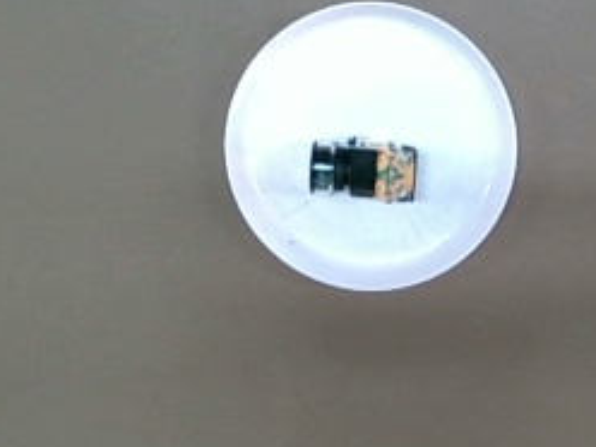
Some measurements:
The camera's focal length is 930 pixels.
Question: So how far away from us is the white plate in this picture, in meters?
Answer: Around 0.599 metres

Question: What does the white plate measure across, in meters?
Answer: Around 0.184 metres

